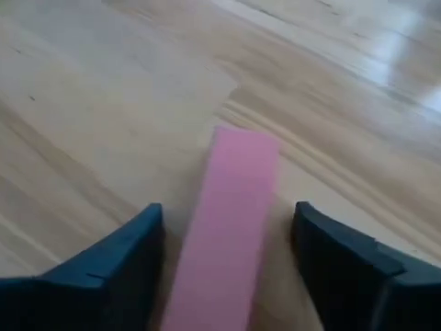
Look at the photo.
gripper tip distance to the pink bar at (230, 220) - 1.4 centimetres.
